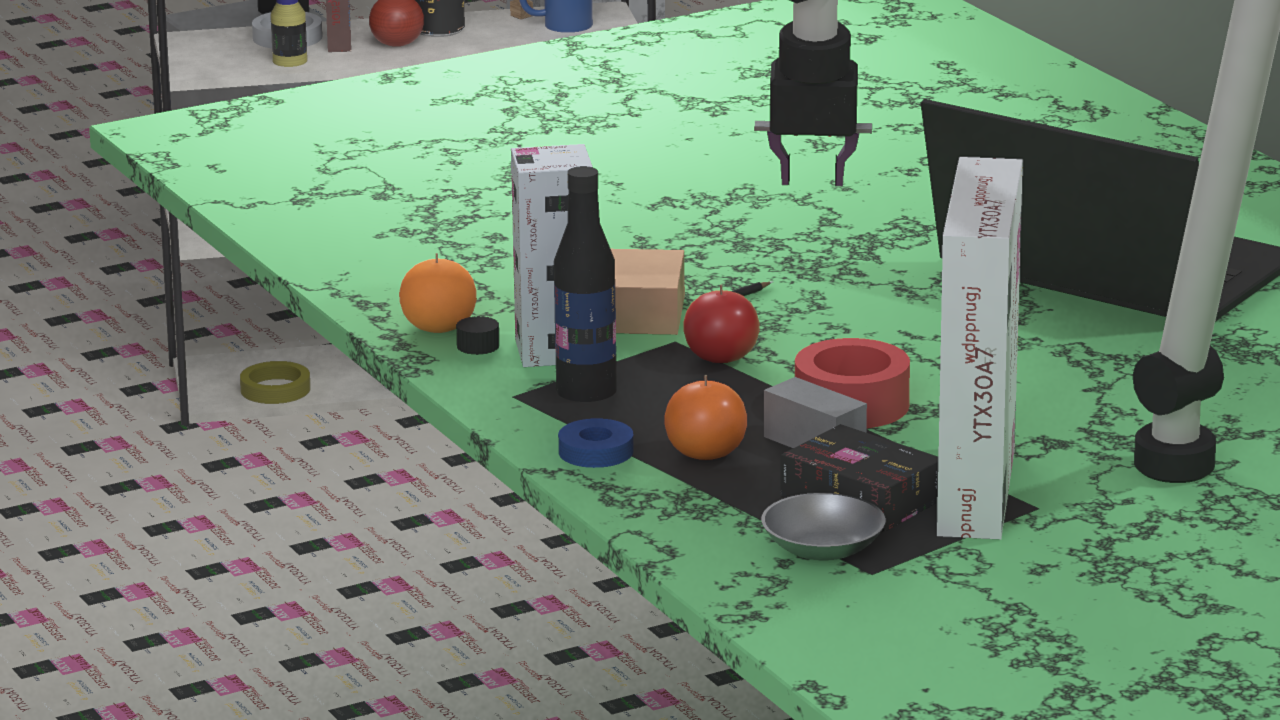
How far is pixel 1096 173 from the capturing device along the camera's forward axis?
428.6 cm

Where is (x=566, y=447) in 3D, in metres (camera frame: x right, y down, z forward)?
(-0.070, 0.083, 4.025)

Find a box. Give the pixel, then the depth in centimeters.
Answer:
(863, 472), 390.0 centimeters

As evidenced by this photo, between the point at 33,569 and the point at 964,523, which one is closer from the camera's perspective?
the point at 964,523

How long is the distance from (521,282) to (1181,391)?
27.03 inches

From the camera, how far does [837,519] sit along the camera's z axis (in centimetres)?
388.5

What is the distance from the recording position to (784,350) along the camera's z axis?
4275 mm

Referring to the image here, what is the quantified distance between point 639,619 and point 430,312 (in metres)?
1.280

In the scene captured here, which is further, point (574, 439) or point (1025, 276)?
point (1025, 276)

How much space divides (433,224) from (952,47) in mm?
828

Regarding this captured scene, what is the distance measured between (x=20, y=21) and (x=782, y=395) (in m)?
3.944

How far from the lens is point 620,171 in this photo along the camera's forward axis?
4.746 metres

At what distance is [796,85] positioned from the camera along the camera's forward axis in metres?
4.225

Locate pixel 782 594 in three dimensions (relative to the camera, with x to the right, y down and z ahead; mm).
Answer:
(127, 209, 3770)

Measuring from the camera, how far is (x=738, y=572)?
150.07 inches

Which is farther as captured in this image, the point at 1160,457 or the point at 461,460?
the point at 461,460

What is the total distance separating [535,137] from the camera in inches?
190.91

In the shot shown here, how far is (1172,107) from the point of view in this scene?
16.141ft
